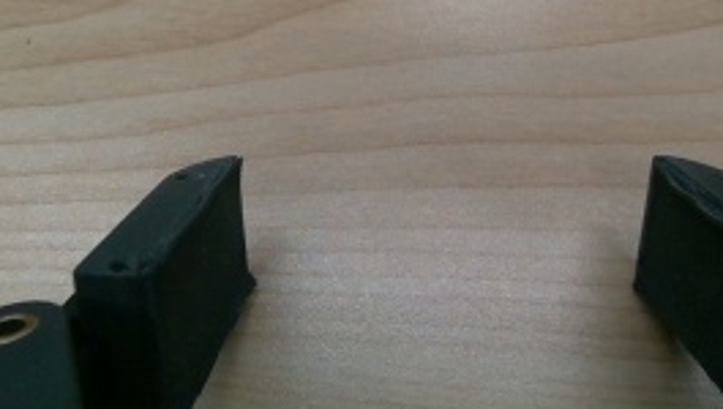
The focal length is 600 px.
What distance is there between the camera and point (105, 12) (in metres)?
0.14

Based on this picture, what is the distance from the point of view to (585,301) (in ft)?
0.34

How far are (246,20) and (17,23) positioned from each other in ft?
0.17

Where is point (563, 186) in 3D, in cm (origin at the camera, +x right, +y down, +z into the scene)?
(3.9, -0.3, 11.3)

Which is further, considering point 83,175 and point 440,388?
point 83,175

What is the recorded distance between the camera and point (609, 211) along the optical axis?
0.11 metres

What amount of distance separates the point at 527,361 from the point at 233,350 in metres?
0.05

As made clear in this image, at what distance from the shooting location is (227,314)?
92 millimetres

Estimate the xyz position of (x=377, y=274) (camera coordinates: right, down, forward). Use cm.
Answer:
(0.3, 1.2, 10.8)

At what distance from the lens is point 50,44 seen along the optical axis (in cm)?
13.4

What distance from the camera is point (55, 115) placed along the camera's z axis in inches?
4.97

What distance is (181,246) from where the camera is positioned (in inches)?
2.82

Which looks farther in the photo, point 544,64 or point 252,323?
point 544,64

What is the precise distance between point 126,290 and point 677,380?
86 mm

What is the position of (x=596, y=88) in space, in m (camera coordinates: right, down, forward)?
(0.050, -0.025, 0.122)

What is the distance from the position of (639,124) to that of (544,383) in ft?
0.19

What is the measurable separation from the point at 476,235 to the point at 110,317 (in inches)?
2.57

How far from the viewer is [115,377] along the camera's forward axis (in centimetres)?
6.9

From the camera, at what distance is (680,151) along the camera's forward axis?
11.5 centimetres

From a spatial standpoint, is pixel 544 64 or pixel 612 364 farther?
pixel 544 64
